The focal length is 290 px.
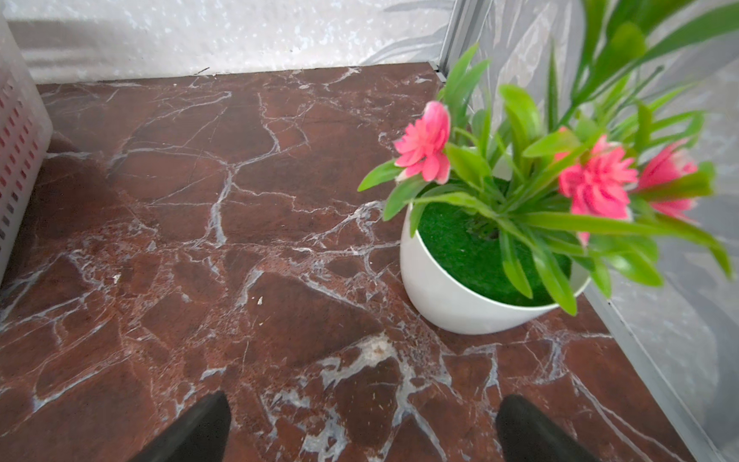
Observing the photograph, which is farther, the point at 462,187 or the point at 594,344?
the point at 594,344

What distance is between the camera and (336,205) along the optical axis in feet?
0.837

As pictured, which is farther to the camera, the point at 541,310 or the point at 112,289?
the point at 112,289

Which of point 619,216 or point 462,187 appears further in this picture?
point 462,187

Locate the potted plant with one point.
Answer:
(470, 286)

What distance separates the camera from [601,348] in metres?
0.212

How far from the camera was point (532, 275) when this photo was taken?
12.8cm

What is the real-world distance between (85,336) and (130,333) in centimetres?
2.7

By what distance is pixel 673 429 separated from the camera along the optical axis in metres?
0.188

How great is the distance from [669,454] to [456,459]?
136 mm

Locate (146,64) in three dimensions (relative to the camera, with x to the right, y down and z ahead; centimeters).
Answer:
(-27.0, -18.8, 34.6)

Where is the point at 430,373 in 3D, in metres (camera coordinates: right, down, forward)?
(0.040, 0.088, 0.188)

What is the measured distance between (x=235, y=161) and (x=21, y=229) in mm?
161

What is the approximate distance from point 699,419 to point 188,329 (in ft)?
1.173

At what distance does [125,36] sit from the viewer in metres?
0.322

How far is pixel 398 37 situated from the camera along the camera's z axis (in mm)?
416

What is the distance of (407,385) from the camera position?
0.183 m

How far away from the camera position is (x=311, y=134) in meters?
0.303
